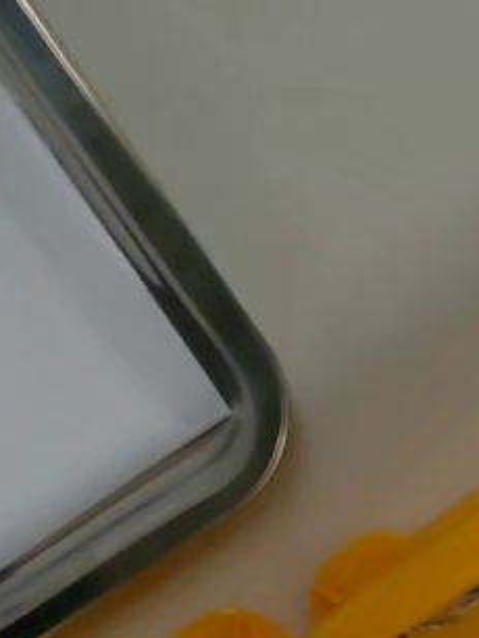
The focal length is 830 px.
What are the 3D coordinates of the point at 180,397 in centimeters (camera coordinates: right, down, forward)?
(-2.1, 2.8, 29.0)

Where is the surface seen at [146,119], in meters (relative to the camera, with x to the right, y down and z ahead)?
(-0.031, -0.066, 0.286)

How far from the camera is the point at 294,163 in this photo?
0.28m

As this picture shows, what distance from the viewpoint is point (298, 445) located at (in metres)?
0.29

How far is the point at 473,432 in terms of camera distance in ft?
0.95

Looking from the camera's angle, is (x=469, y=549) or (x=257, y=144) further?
(x=257, y=144)

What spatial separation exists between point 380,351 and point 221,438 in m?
0.06

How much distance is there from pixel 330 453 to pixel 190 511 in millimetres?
57

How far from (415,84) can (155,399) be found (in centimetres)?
13.7

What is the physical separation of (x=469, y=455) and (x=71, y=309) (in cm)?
14.9

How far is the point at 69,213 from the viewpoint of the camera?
0.943 ft

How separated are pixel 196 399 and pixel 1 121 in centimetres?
11.5

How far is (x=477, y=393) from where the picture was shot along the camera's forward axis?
287mm

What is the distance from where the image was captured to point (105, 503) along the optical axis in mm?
291

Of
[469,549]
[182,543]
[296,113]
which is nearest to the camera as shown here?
[469,549]

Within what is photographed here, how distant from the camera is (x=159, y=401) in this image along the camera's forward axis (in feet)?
0.95

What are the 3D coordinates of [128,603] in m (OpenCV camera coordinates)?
(-0.042, 0.106, 0.297)

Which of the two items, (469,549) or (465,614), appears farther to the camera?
(465,614)

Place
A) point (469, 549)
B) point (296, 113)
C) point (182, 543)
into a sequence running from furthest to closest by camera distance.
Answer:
point (296, 113)
point (182, 543)
point (469, 549)

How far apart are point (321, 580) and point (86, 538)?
0.283 ft

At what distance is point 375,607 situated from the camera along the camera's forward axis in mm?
225

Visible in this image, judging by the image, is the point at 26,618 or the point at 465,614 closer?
the point at 26,618

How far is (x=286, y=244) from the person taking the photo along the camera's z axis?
287mm
